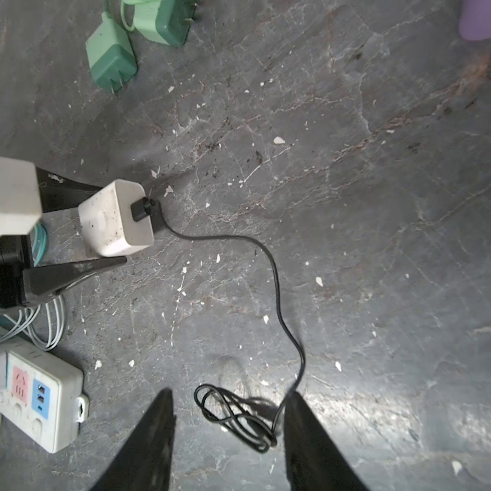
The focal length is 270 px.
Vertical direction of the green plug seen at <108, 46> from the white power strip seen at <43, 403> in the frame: up
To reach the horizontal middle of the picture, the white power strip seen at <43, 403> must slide right.
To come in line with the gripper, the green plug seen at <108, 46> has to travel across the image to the right.
